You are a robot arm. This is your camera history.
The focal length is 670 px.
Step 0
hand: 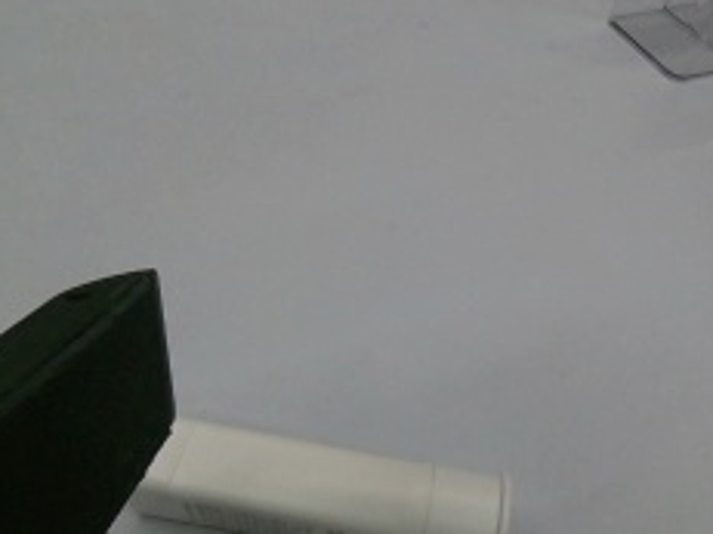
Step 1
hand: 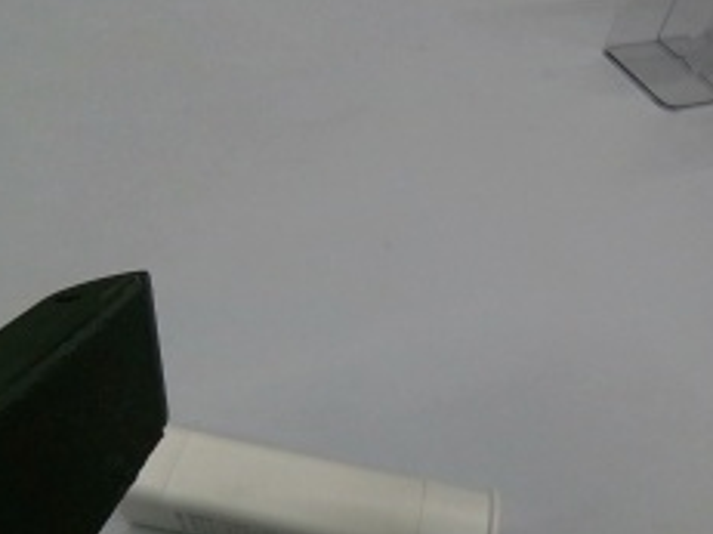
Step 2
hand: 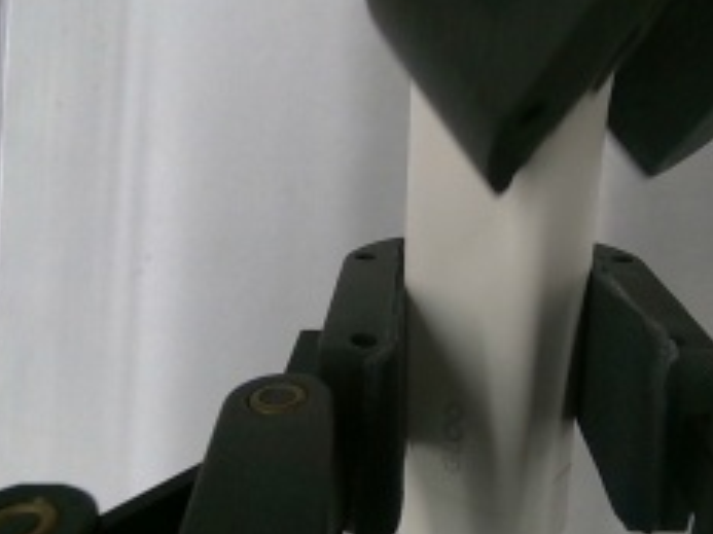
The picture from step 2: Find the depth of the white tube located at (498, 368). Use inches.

2.8 inches.

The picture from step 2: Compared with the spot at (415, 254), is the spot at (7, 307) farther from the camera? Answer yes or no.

Yes.

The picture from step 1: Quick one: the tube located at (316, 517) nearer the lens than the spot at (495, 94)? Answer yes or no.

Yes.

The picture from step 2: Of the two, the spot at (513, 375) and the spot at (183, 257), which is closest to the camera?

The spot at (513, 375).

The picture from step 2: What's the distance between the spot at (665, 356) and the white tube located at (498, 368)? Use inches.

0.7 inches.

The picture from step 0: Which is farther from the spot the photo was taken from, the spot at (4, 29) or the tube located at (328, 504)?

The spot at (4, 29).

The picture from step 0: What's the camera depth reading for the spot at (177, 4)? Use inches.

12.7 inches.

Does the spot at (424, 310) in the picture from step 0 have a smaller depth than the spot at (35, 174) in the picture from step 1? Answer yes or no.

Yes.

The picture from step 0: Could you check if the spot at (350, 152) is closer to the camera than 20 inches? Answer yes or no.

Yes.

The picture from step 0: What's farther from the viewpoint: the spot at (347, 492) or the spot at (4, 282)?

The spot at (4, 282).

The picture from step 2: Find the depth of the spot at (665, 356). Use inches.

2.4 inches.

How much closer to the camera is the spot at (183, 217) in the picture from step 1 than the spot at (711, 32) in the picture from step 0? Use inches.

2.9 inches.

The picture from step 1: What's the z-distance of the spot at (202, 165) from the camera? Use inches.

10.3 inches.

